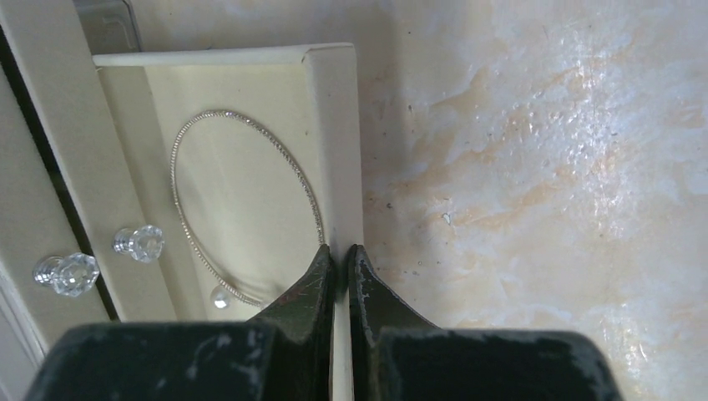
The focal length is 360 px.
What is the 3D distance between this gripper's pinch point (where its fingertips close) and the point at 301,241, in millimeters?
49

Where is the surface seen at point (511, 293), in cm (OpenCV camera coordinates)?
(8.4, 4.8, 19.2)

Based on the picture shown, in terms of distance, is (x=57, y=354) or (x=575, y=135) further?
(x=575, y=135)

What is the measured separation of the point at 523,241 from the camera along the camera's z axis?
0.178 meters

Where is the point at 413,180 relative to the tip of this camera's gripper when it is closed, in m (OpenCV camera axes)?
(0.034, -0.032, 0.035)

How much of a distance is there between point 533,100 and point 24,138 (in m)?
0.214

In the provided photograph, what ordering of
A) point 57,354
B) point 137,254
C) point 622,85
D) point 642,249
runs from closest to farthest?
1. point 57,354
2. point 622,85
3. point 642,249
4. point 137,254

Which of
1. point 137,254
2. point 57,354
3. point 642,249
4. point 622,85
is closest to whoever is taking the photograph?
point 57,354

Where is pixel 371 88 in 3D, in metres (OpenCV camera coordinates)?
(0.008, -0.054, 0.172)

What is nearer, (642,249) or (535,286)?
(642,249)

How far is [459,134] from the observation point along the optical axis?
168 millimetres

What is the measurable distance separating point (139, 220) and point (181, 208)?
35 millimetres

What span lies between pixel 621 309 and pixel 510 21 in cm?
14.7

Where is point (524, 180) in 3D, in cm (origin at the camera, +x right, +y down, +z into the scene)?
(7.9, -1.0, 16.7)

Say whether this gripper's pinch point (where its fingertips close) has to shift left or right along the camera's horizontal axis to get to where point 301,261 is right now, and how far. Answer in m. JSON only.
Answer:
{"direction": "left", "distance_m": 0.025}

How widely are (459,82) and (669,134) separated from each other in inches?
3.36

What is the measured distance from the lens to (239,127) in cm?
18.0

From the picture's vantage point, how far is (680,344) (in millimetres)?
174

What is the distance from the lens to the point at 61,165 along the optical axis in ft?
0.517

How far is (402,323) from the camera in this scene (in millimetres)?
79

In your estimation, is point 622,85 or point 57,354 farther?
point 622,85

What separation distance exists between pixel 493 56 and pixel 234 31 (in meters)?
0.126

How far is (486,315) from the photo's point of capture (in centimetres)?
20.2

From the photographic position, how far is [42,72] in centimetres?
14.7

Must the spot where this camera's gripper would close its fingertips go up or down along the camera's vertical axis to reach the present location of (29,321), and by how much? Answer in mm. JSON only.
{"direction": "down", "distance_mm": 32}

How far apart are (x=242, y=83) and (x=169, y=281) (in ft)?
0.458

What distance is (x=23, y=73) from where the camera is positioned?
0.142 m
